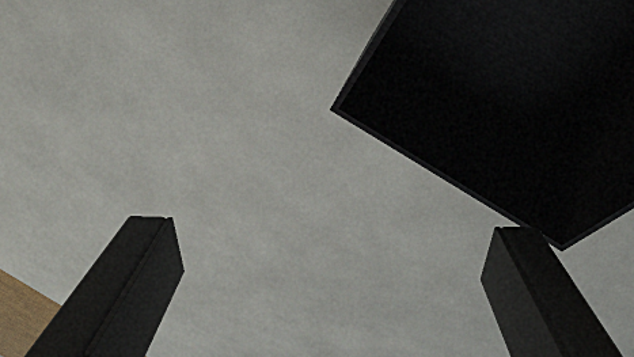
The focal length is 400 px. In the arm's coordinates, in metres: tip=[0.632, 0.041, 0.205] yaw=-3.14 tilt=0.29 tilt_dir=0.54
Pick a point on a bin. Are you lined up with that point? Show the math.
Bin: pixel (536, 61)
Going straight down, the gripper lands at: (401, 59)
Error right in the picture: about 0.064 m
Error up in the picture: about 0.009 m
Picture right, in the arm's axes = (cos(yaw), sin(yaw)) = (cos(-3.14), sin(-3.14)) = (-1.000, -0.002)
Picture up, in the arm's axes = (-sin(yaw), cos(yaw)) = (0.002, -1.000)
Move = error right * picture right + error up * picture up = 0.064 * (-1.000, -0.002) + 0.009 * (0.002, -1.000) = (-0.064, -0.009) m
New position = tip + move = (0.632, 0.041) + (-0.064, -0.009) = (0.568, 0.032) m
Distance to move = sqrt((-0.064)^2 + (-0.009)^2) = 0.065 m
Lined up (within 0.02 m)? 0.065 >= 0.02, so no
